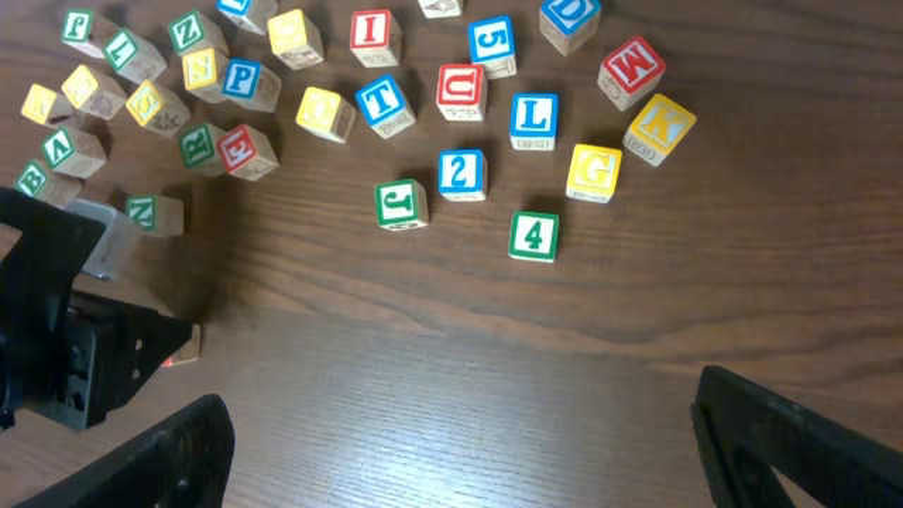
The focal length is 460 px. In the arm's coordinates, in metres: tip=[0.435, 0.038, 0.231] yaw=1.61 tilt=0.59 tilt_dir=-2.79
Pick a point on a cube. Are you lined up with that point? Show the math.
Cube: at (534, 106)
Where the gripper would land: (517, 344)
Offset right in the image ~ 0.016 m
Offset up in the image ~ 0.159 m
Image right, in the arm's axes = (cos(yaw), sin(yaw)) = (cos(1.61), sin(1.61)) = (-0.039, 0.999)
Image up, in the arm's axes = (-sin(yaw), cos(yaw)) = (-0.999, -0.039)
Move = offset right * image right + offset up * image up = 0.016 * (-0.039, 0.999) + 0.159 * (-0.999, -0.039) = (-0.159, 0.010) m
Goal = tip + move = (0.435, 0.038) + (-0.159, 0.010) = (0.276, 0.048) m
Length of the move = sqrt((-0.159)**2 + 0.010**2) = 0.159 m
Lined up (within 0.02 m)? 0.159 >= 0.02, so no
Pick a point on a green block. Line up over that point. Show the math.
Green block: at (531, 246)
Where the gripper would land: (517, 344)
Offset right in the image ~ 0.013 m
Offset up in the image ~ 0.066 m
Image right, in the arm's axes = (cos(yaw), sin(yaw)) = (cos(1.61), sin(1.61)) = (-0.039, 0.999)
Image up, in the arm's axes = (-sin(yaw), cos(yaw)) = (-0.999, -0.039)
Move = offset right * image right + offset up * image up = 0.013 * (-0.039, 0.999) + 0.066 * (-0.999, -0.039) = (-0.066, 0.010) m
Goal = tip + move = (0.435, 0.038) + (-0.066, 0.010) = (0.369, 0.048) m
Length of the move = sqrt((-0.066)**2 + 0.010**2) = 0.067 m
Lined up already (within 0.02 m)? 0.067 >= 0.02, so no
